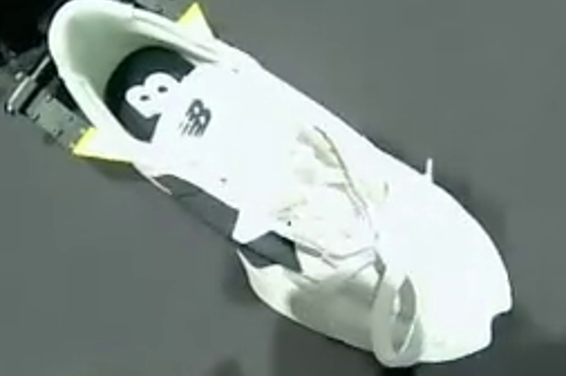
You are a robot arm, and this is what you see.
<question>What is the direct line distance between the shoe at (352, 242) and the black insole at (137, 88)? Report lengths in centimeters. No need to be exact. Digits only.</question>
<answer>17</answer>
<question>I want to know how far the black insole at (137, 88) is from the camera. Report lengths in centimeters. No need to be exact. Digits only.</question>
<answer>28</answer>
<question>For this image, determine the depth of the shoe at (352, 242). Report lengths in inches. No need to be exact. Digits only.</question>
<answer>8</answer>
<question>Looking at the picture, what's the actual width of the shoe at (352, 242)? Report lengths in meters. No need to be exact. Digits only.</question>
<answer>0.08</answer>
